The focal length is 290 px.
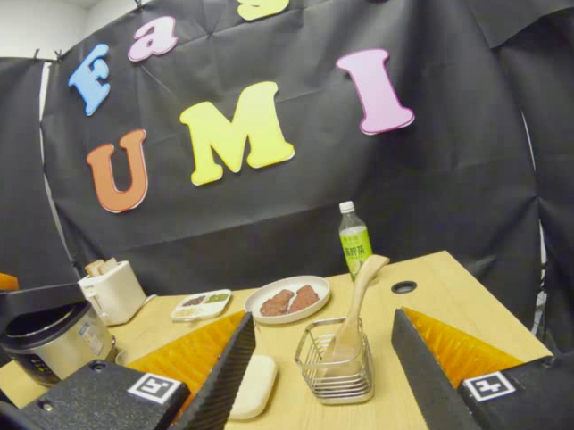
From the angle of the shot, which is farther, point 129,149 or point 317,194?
point 129,149

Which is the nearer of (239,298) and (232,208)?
(239,298)

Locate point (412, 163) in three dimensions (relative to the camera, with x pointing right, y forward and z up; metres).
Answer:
(0.362, 0.765, 0.168)

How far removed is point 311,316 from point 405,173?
1.723 feet

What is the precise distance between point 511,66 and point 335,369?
0.971 metres

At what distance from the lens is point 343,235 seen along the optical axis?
0.614 meters

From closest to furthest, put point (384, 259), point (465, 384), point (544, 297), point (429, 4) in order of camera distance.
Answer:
point (465, 384) < point (384, 259) < point (429, 4) < point (544, 297)

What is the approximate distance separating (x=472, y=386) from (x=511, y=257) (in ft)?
3.160

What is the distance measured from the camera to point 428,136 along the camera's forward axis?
0.738m

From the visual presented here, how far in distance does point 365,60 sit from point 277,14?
0.392 metres

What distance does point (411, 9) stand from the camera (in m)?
0.638

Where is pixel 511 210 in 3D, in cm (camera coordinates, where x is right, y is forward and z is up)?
(69.6, 69.9, 0.6)

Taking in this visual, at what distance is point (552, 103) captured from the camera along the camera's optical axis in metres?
0.462

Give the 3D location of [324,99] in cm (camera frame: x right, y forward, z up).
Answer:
(10.6, 79.4, 39.1)

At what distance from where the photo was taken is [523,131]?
62.8 centimetres

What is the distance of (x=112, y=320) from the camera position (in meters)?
0.676

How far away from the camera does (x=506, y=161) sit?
0.673m

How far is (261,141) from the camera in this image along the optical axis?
86.5cm

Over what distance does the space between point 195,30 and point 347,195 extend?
901 mm

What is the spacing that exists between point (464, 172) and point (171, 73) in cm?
106.4

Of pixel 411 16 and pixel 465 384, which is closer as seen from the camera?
pixel 465 384

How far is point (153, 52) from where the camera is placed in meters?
0.863

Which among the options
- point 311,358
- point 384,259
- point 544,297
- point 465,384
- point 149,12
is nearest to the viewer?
point 465,384
